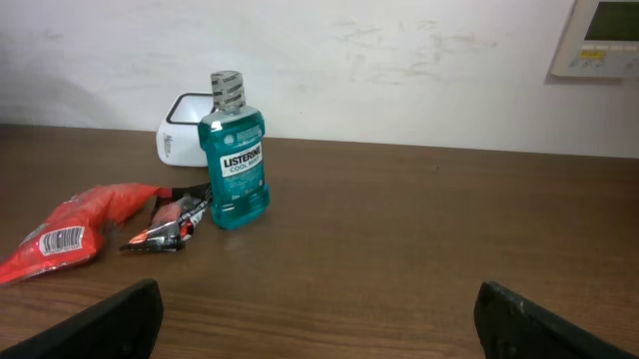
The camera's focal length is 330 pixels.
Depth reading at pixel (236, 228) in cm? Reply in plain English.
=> Pixel (236, 228) sits 38.8 centimeters from the camera.
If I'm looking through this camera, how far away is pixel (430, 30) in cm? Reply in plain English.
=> Along the camera's viewing axis, pixel (430, 30) is 52.5 centimeters out.
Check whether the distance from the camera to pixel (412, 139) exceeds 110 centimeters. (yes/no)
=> No.
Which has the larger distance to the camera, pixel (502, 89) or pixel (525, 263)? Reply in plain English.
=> Depth comparison of pixel (502, 89) and pixel (525, 263): the farther is pixel (502, 89).
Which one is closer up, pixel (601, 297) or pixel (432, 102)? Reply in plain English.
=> Between pixel (601, 297) and pixel (432, 102), the one that comes first in depth is pixel (601, 297).
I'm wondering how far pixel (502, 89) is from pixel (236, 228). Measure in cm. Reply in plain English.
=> Going straight from pixel (236, 228) to pixel (502, 89) covers 50.3 centimeters.
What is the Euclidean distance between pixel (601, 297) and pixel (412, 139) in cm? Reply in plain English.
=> The Euclidean distance from pixel (601, 297) to pixel (412, 139) measures 37.5 centimeters.
